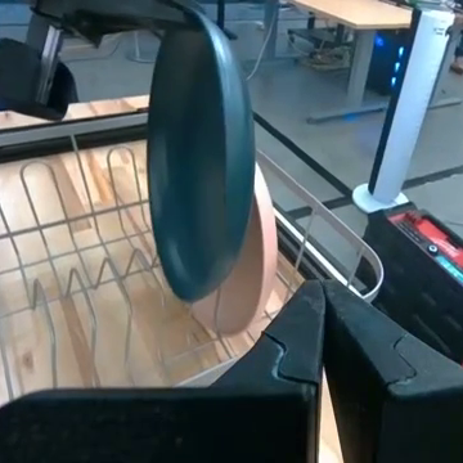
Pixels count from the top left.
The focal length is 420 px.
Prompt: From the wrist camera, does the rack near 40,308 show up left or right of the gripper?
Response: left

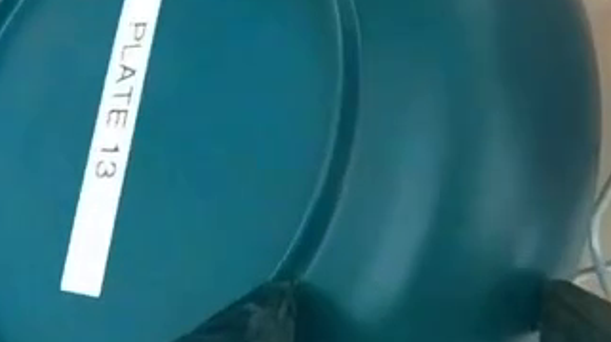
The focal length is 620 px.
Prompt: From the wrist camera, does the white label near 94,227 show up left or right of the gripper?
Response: left

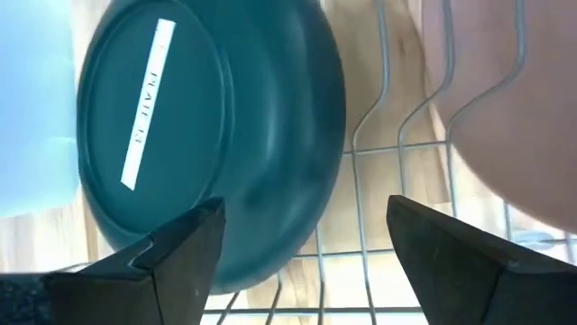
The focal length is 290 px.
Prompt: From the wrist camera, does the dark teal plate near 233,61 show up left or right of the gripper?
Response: left

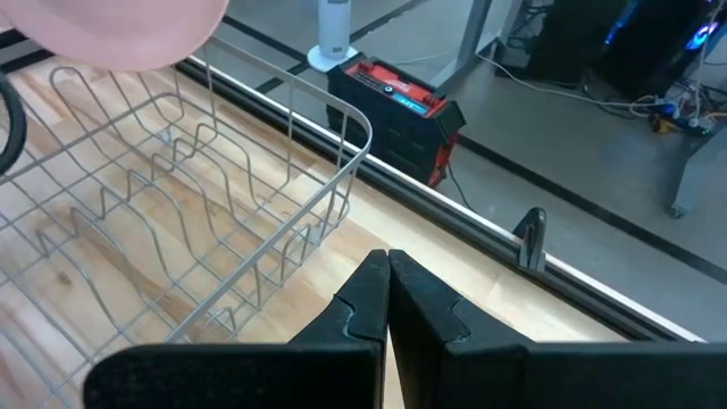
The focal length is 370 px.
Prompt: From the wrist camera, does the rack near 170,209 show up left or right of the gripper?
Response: left

